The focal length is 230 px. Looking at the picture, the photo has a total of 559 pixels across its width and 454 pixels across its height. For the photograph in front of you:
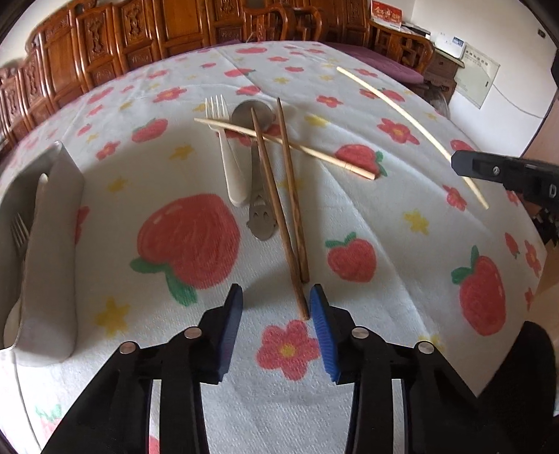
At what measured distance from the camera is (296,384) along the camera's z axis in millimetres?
101

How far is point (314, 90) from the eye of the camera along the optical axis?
28.1 cm

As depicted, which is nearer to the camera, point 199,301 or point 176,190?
point 199,301

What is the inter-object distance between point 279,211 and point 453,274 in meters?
0.15

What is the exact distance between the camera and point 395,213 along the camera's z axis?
16.6 cm

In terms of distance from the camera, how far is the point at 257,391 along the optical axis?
0.320 ft

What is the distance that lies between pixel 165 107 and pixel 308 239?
0.27 m

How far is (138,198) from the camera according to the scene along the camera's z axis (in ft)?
0.54

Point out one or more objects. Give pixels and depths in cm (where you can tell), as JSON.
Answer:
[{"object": "metal tray", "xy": [54, 242]}, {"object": "metal spoon", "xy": [257, 190], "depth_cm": 17.1}, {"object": "white fork", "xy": [228, 161], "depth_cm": 18.2}]

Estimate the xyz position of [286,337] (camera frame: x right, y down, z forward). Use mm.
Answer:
(4, 61, 115)

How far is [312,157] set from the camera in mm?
194

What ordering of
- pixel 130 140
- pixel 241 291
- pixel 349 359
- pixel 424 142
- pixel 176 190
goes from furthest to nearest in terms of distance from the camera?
pixel 424 142
pixel 130 140
pixel 176 190
pixel 241 291
pixel 349 359

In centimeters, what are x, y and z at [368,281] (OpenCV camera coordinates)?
(5.7, 3.5, 13.5)

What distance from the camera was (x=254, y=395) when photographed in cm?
9.6

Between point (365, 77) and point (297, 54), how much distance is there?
0.565 feet

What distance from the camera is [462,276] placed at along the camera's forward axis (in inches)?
5.38

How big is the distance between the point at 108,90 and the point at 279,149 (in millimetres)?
490

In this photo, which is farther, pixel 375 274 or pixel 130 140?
pixel 130 140
